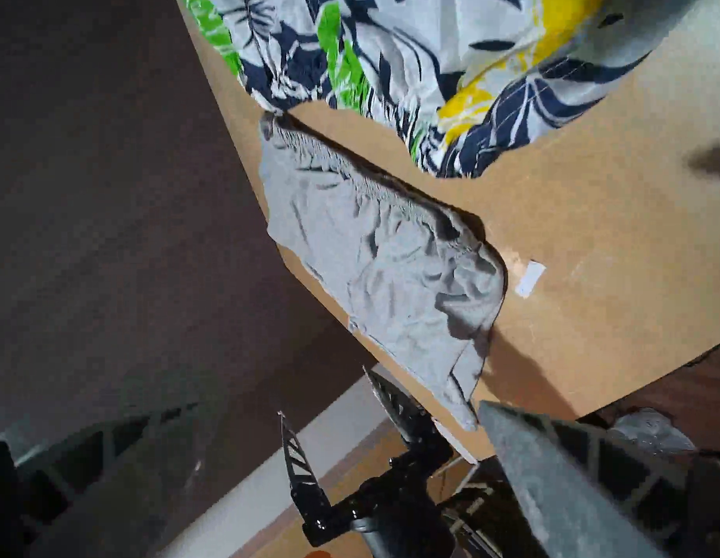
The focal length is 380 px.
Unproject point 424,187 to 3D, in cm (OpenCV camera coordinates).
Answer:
(5.0, -7.0, 29.3)

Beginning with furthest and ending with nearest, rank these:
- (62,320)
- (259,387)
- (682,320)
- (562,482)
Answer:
(259,387), (62,320), (682,320), (562,482)

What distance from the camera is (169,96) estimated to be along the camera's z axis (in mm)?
974

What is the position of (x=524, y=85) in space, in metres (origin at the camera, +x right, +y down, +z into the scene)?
(0.067, -0.080, 0.151)

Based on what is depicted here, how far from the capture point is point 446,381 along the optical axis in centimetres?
51.7

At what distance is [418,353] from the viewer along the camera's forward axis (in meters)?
0.525

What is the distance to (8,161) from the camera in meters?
0.773

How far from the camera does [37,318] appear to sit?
1.064 meters

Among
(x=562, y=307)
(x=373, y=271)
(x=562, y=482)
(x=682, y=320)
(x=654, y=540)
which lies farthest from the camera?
(x=373, y=271)

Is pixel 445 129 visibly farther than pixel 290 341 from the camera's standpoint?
No

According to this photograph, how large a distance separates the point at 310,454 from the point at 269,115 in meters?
1.431

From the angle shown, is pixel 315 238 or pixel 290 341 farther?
pixel 290 341

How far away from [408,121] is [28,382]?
5.221 ft

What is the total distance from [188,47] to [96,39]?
0.235 metres

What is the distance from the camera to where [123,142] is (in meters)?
0.961

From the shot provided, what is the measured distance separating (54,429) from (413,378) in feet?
5.266

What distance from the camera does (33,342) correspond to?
1.095m

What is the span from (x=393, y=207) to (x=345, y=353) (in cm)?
223.1

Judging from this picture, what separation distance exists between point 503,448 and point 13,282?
52.54 inches

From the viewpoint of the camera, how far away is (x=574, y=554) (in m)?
0.065

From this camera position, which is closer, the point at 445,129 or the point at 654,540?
the point at 654,540

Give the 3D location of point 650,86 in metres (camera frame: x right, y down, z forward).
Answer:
(0.112, -0.075, 0.130)

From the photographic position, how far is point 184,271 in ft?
4.559
